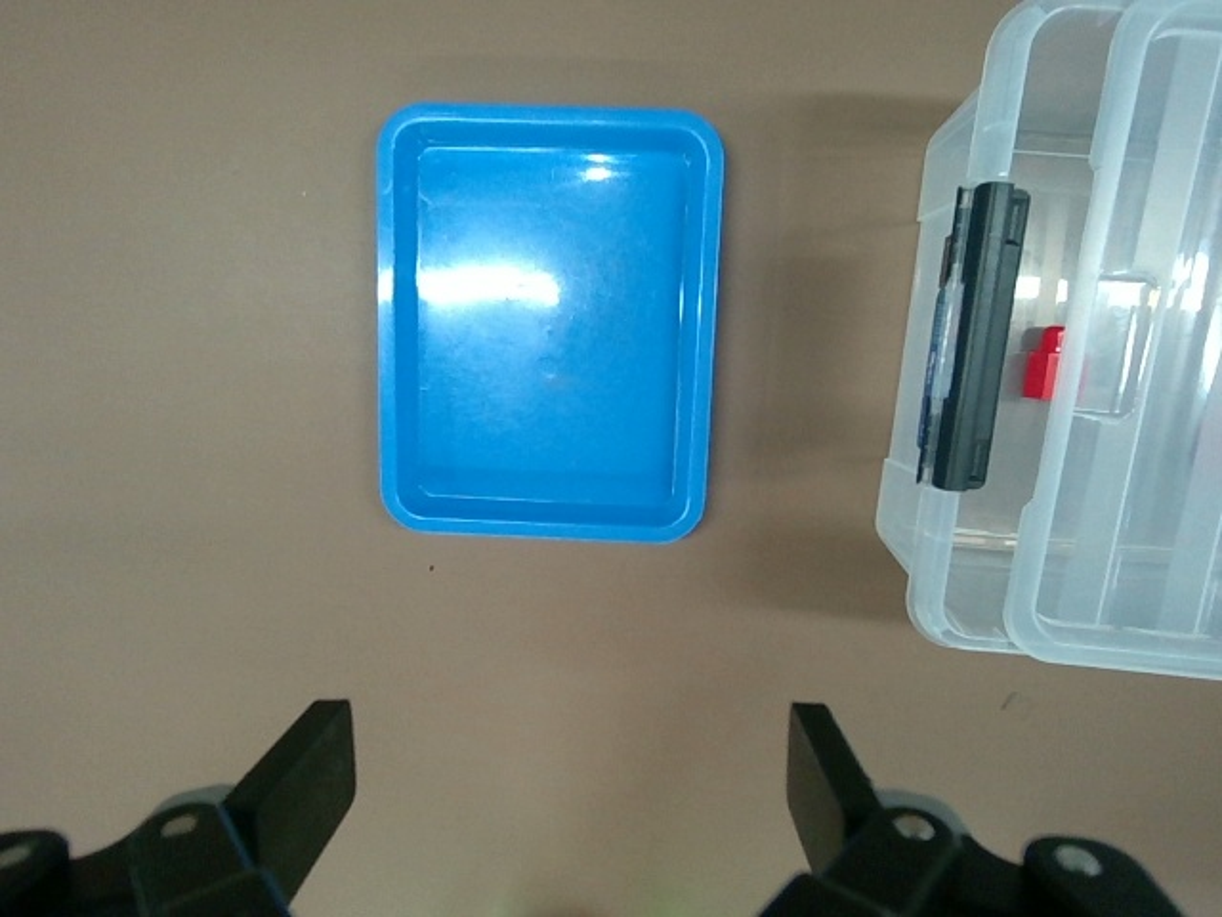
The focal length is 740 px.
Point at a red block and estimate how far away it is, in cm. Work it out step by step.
Position in the image: (1039, 360)
Opposite edges: (1035, 397), (1049, 328)
Size in the image = √((1049 - 1035)² + (397 - 328)²) = 70 px
Physical size ≈ 5.6 cm
Depth = focal length · physical size / size in the image = 740 · 5.6 / 70 = 59.2 cm
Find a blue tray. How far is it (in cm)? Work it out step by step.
Position in the image: (392, 327)
Opposite edges: (539, 537), (553, 110)
Size in the image = √((553 - 539)² + (537 - 110)²) = 427 px
Physical size ≈ 32.9 cm
Depth = focal length · physical size / size in the image = 740 · 32.9 / 427 = 57.0 cm
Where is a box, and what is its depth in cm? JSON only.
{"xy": [917, 553], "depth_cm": 46.8}
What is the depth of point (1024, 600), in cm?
45.2
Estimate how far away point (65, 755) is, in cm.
68.1
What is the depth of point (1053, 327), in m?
0.585
